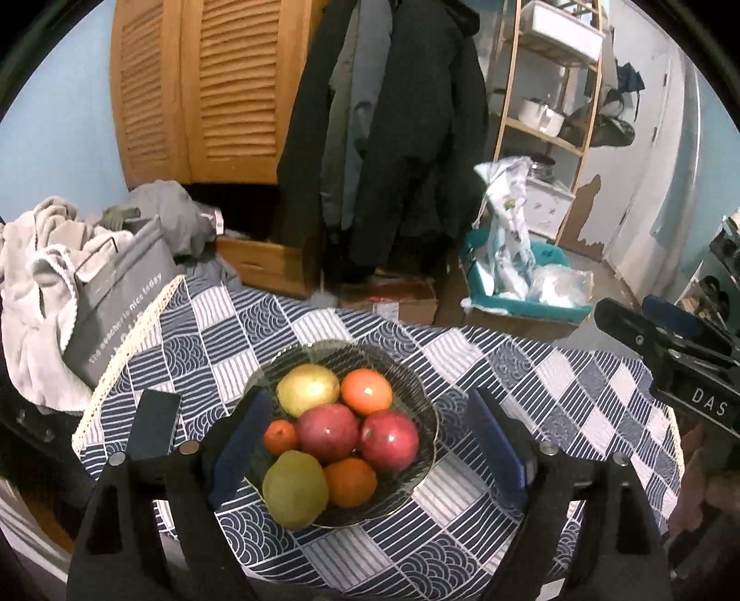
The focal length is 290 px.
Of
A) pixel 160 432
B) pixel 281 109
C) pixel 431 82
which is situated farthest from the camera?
pixel 281 109

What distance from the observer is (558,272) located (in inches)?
23.25

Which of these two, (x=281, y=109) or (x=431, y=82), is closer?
(x=431, y=82)

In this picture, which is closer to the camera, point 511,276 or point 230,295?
point 230,295

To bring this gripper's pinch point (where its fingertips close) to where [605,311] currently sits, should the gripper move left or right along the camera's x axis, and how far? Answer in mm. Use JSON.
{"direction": "right", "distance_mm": 131}

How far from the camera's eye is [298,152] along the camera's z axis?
540 mm

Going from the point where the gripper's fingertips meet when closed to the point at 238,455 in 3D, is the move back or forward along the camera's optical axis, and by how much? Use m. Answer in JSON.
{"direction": "back", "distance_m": 0.054}

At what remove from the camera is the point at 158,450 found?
0.872 feet

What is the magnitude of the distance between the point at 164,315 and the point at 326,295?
625 mm

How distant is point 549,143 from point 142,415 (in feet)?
4.549

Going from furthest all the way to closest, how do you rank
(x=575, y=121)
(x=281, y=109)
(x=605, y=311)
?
(x=575, y=121) → (x=281, y=109) → (x=605, y=311)

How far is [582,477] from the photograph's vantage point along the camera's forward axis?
2.07 inches

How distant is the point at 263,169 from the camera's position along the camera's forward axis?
64.6cm

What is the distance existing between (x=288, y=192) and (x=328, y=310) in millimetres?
340

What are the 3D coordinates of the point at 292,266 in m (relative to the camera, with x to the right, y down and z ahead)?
(-0.237, -0.141, 0.863)

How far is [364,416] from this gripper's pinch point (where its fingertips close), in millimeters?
216

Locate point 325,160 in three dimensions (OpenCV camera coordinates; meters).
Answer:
(-0.089, -0.322, 0.537)

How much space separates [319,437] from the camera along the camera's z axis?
0.915 feet

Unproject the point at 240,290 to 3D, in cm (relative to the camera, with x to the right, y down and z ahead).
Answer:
(-22.4, -3.7, 46.3)

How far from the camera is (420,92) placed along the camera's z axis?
420 millimetres

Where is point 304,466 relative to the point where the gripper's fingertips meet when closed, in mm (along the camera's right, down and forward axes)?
(-59, 111, 103)

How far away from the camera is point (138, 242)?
38.0 cm

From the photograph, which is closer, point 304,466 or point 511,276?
point 304,466

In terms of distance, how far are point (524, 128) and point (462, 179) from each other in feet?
1.063

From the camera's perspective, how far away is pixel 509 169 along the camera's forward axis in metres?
0.530

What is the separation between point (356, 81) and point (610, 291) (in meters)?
1.803

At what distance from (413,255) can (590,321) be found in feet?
3.440
